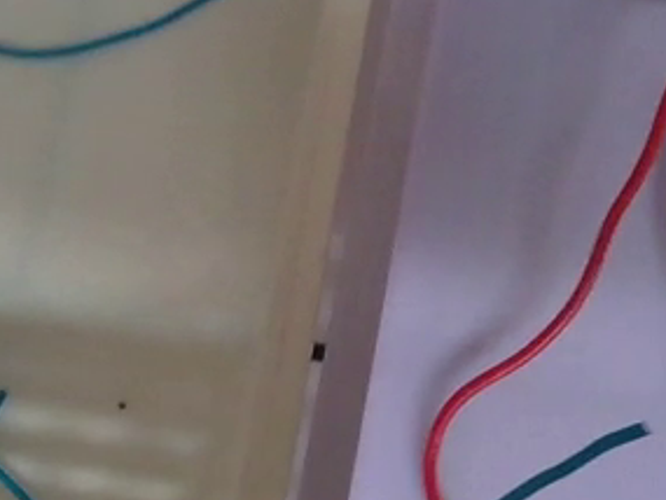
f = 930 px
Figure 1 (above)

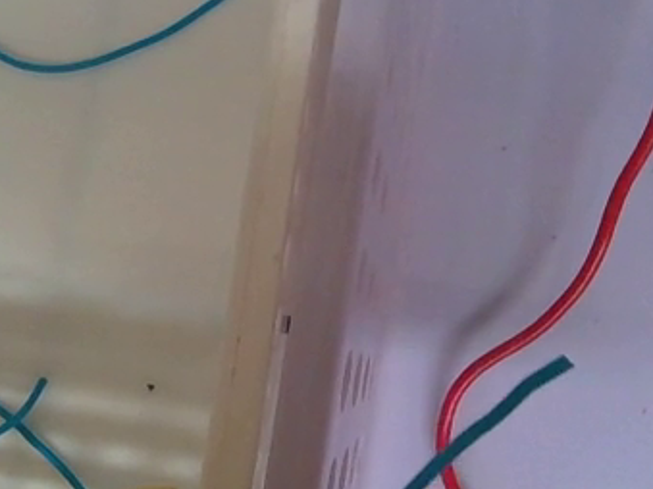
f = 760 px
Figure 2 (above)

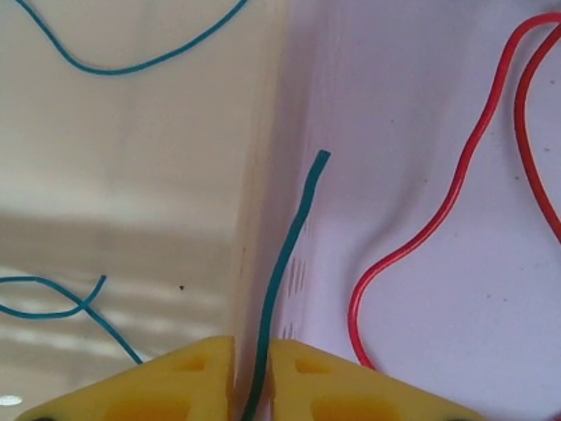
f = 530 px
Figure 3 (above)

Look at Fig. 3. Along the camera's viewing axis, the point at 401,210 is 181 mm out.
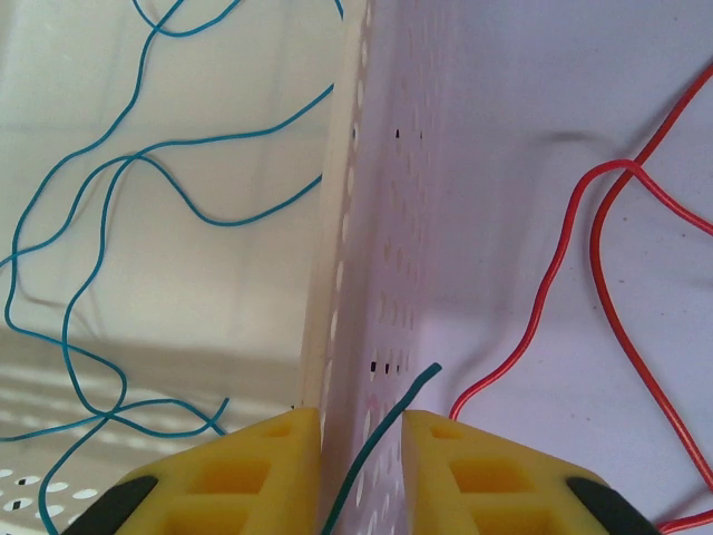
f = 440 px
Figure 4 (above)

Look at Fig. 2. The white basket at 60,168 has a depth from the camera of 181 mm.
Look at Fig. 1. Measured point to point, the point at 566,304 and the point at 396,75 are 61 mm apart.
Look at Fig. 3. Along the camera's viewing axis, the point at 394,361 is 177 mm out.
